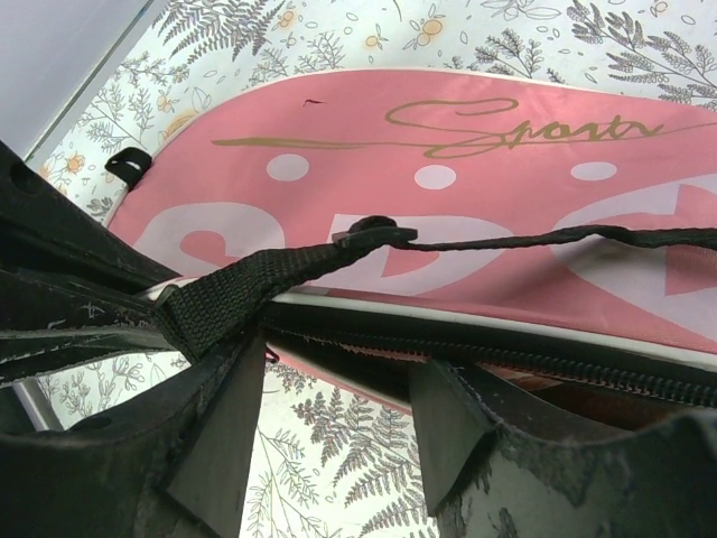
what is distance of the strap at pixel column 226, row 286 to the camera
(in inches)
roughly 4.9 in
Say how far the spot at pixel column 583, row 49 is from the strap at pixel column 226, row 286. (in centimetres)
roughly 27.2 cm
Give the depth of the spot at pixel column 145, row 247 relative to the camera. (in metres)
roughly 0.206 m
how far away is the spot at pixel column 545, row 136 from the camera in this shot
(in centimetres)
roughly 25.1 cm
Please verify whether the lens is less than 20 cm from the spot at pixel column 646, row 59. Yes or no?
no
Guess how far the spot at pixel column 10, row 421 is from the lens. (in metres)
roughly 0.360 m
